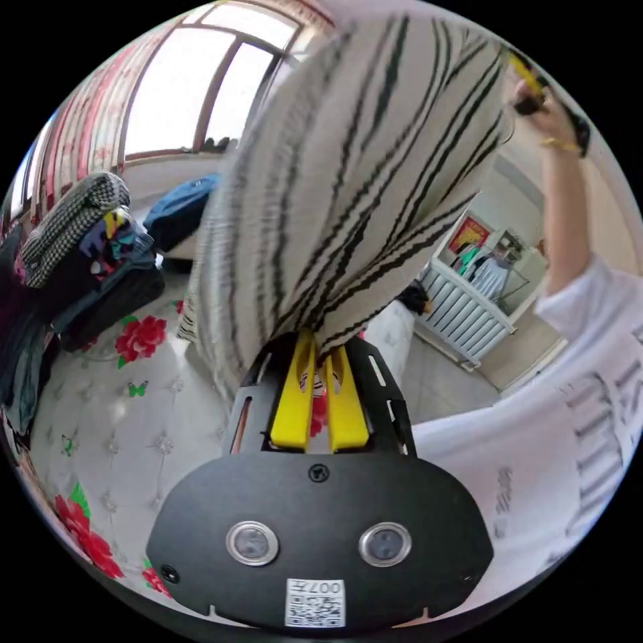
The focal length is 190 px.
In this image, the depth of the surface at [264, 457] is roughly 4.8 cm.
